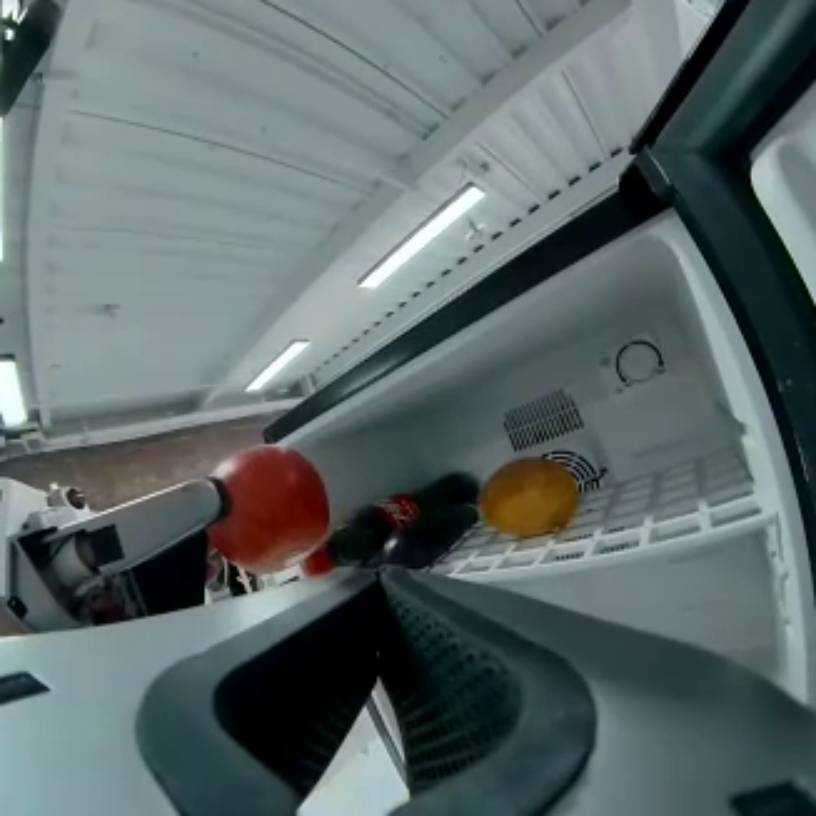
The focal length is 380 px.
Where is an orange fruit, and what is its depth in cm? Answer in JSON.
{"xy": [530, 495], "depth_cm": 26.3}
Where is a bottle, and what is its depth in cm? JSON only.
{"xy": [410, 535], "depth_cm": 30.9}
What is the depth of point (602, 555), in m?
0.189
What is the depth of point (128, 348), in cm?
292.5
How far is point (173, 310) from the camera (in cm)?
274.9
